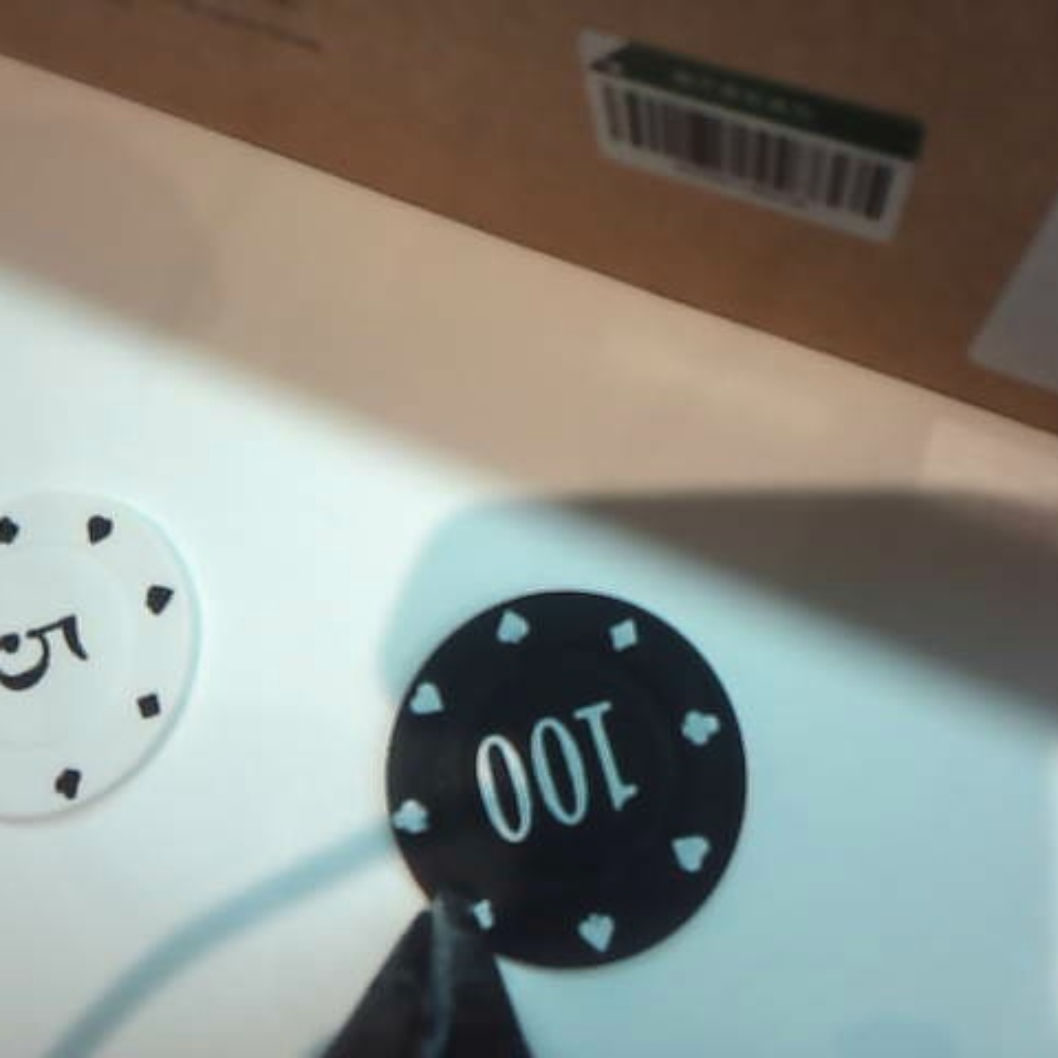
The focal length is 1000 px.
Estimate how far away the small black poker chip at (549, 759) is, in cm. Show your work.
Real size ≈ 3.8 cm
Edge pixels: (430, 659), (708, 894)
Apparent size = √((708 - 430)² + (894 - 659)²) = 364 px
Distance from the camera = focal length × real size / apparent size = 1000 × 3.8 / 364 = 10.4 cm
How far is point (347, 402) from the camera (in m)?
0.121
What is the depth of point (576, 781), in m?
0.106
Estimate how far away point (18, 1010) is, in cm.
11.2
